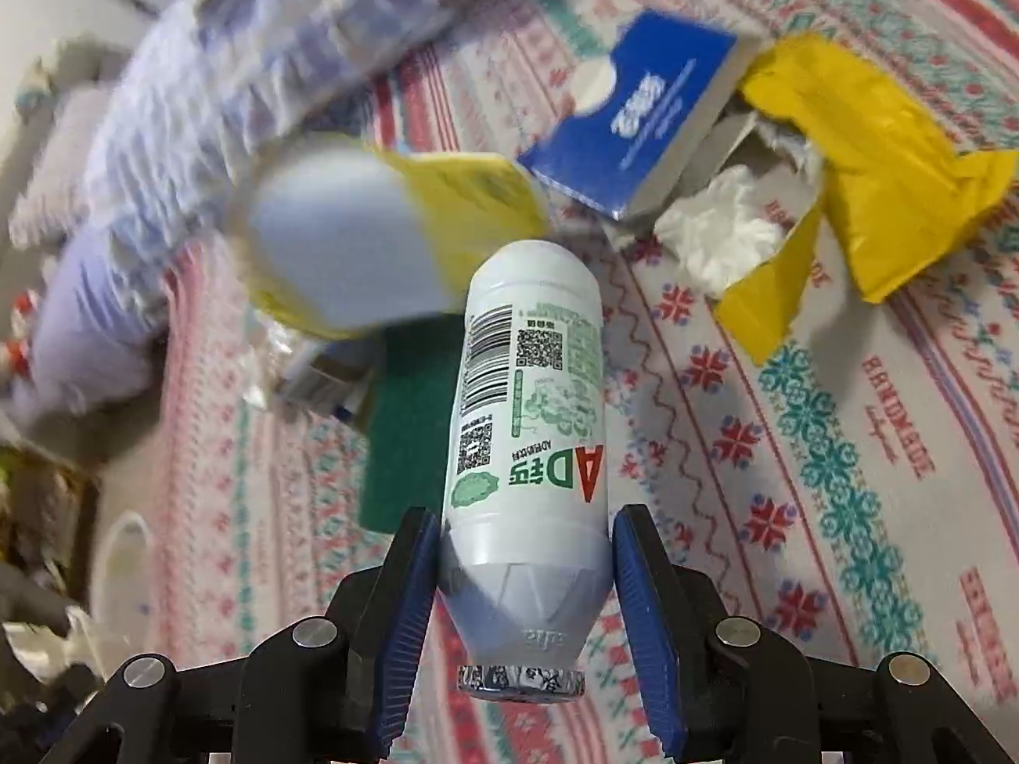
Is the bottle located at (529, 419) more than 6 centimetres in width? Yes or no?
no
what depth is the bottle located at (529, 419) at
I need it in cm.
11.2
